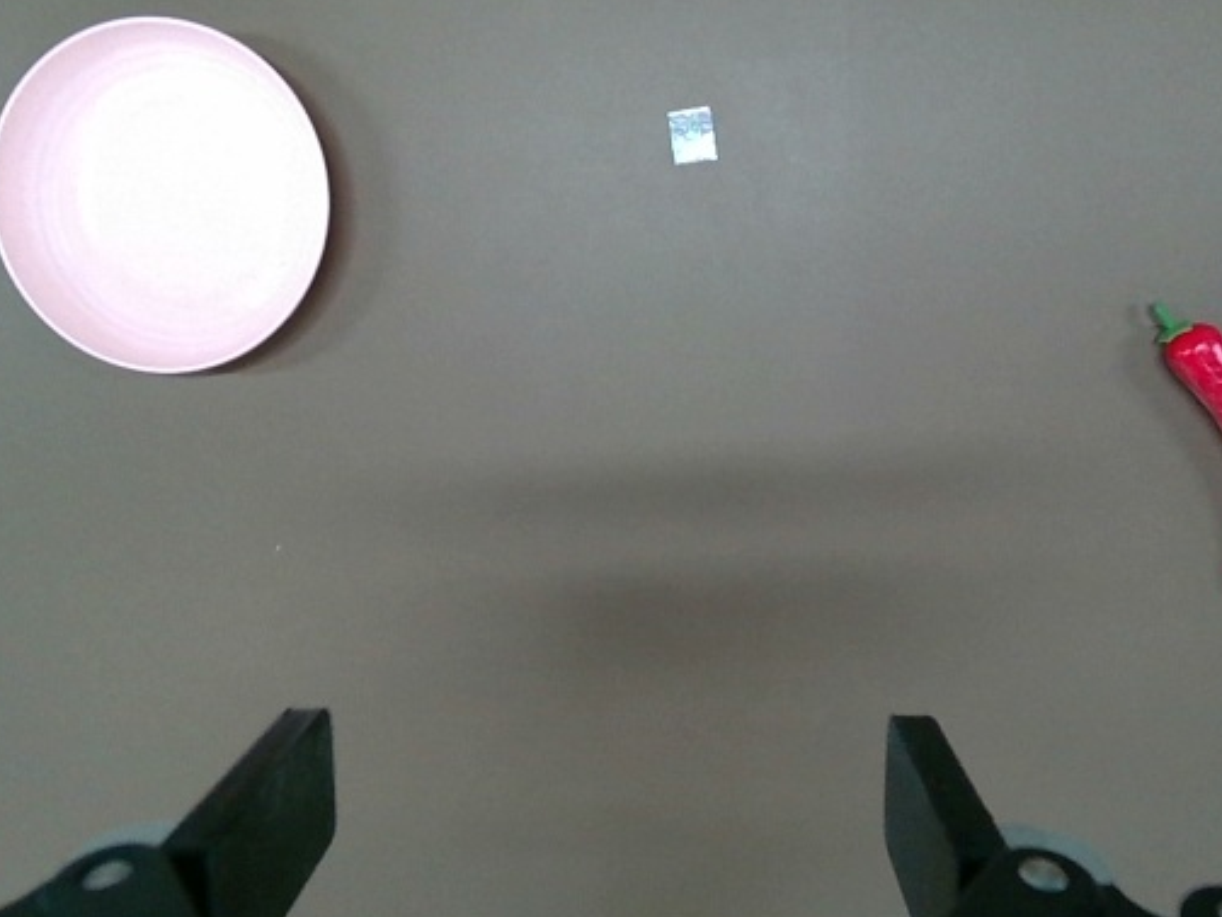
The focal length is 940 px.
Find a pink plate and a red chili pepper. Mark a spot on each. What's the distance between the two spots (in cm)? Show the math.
Pink plate: pixel (156, 185), depth ≈ 54.2 cm
Red chili pepper: pixel (1201, 355), depth ≈ 51.3 cm
Gap in the image plane ≈ 59.9 cm
Depth gap = 54.2 - 51.3 = 2.9 cm
Total distance = √(gap in the image plane² + depth gap²) = √(59.9² + 2.9²) = 60.0 cm
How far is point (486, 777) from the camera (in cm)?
58.2
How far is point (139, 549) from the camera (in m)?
0.58
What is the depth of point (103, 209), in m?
0.55
